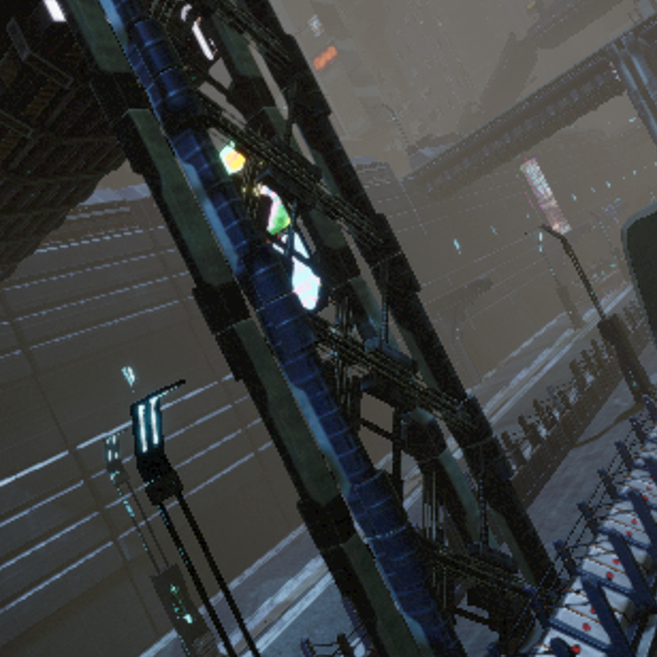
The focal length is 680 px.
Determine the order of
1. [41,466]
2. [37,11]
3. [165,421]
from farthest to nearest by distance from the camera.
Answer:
1. [165,421]
2. [41,466]
3. [37,11]

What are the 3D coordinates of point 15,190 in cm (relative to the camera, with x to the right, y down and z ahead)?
(-546, -243, 1206)

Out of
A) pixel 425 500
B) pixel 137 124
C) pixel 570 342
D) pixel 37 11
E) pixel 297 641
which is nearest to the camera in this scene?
pixel 137 124

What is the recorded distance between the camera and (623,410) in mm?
18866

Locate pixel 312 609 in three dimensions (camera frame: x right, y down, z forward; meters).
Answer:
(-0.35, 6.48, 16.07)

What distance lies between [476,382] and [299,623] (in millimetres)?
21855

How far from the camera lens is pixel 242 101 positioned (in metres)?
10.6

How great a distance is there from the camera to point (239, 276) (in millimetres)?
8182

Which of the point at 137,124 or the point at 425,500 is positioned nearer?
the point at 137,124

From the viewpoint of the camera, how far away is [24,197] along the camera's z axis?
12446 millimetres

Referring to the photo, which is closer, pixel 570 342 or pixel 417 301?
pixel 417 301

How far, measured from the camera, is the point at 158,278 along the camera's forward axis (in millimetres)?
24358

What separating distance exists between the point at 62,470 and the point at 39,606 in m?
3.50

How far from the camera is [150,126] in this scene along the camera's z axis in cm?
865

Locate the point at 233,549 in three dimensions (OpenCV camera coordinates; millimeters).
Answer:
(-3052, 7132, 22517)

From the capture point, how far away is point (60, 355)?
67.4ft

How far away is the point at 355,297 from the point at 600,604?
17.3 ft

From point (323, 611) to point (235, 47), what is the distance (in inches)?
470

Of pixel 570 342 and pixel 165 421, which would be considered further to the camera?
pixel 570 342

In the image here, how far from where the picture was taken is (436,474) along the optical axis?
1050cm

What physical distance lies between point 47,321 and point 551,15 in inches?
2007

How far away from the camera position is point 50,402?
20.0m

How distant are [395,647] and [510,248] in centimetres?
4004
